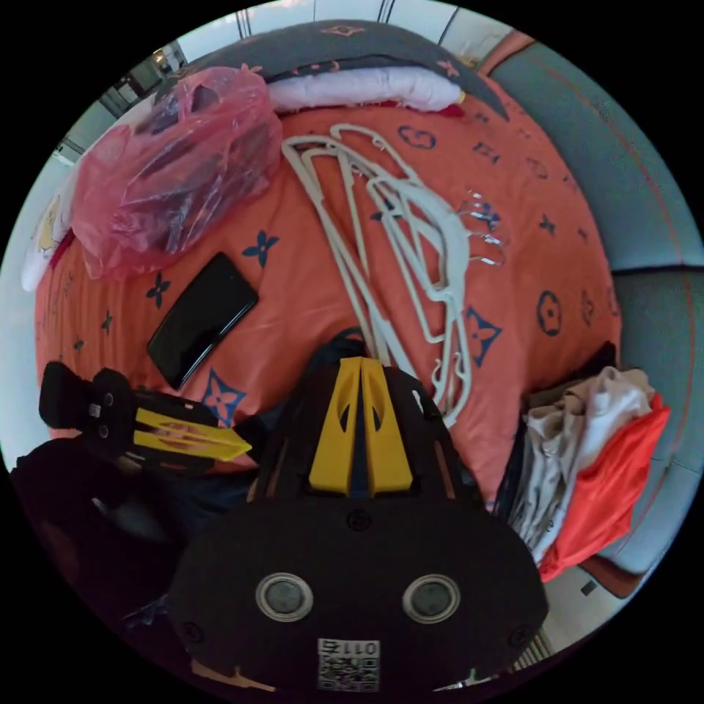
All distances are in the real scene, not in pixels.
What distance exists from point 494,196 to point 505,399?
374mm

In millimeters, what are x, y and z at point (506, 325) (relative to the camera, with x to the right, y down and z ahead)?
(241, -54, 271)

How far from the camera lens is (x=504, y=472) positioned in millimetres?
309

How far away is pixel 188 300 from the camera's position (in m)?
0.24

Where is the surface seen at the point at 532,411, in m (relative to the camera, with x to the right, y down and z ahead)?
(0.288, 0.083, 0.251)

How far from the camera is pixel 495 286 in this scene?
26.7 cm

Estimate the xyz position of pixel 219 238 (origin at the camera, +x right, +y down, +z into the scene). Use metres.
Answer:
(-0.201, -0.181, 0.240)

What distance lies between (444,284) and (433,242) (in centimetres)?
6.6

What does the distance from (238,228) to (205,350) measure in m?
0.18

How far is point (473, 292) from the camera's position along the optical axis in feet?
0.87

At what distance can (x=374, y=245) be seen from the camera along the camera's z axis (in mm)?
255

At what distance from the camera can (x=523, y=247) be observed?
0.27 meters

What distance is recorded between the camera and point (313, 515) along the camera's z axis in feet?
0.15

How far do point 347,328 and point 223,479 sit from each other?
317mm

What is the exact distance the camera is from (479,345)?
0.27m

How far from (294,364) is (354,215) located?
0.22 meters

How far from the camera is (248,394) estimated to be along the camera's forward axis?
0.27 meters

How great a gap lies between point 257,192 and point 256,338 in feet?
0.73
